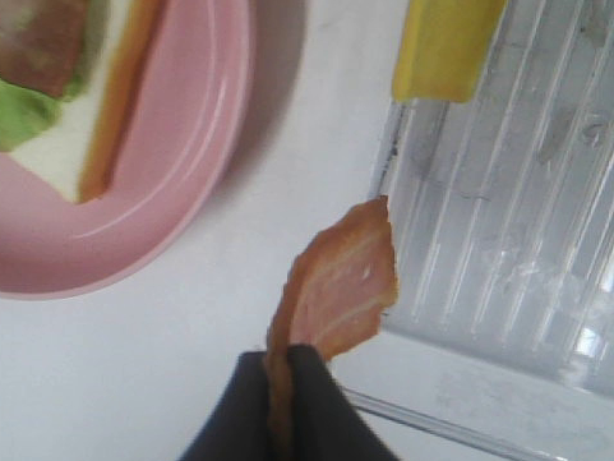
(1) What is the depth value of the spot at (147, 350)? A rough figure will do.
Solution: The depth is 28 centimeters.
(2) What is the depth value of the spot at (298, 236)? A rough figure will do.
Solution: The depth is 25 centimeters.
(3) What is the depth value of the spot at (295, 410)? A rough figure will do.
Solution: The depth is 10 centimeters.
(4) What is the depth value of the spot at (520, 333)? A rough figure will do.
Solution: The depth is 25 centimeters.
